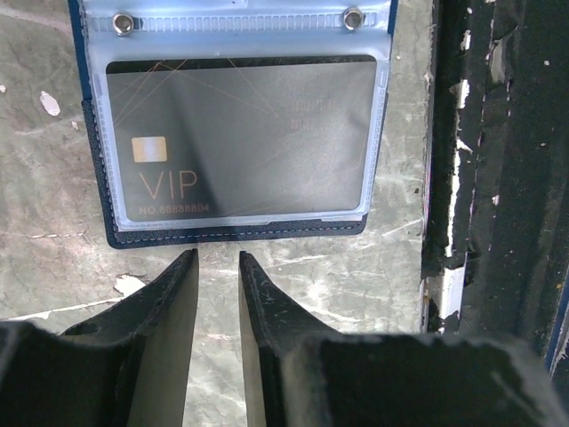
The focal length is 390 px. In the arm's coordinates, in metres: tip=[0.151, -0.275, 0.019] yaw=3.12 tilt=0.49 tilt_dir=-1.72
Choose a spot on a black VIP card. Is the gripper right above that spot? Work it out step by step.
Black VIP card: pixel (241, 131)
Where the gripper would land: (217, 246)
Gap right in the image ≈ 0.008 m
Gap up in the image ≈ 0.050 m
Image right, in the arm's axes = (cos(yaw), sin(yaw)) = (cos(3.12), sin(3.12)) = (-1.000, 0.022)
Image up, in the arm's axes = (-sin(yaw), cos(yaw)) = (-0.022, -1.000)
Move = gap right × image right + gap up × image up = 0.008 × (-1.000, 0.022) + 0.050 × (-0.022, -1.000) = (-0.009, -0.050) m
Goal = tip + move = (0.151, -0.275) + (-0.009, -0.050) = (0.142, -0.325) m
Distance to move = √((-0.009)² + (-0.050)²) = 0.051 m
Lined up (within 0.02 m)? 0.051 ≥ 0.02, so no
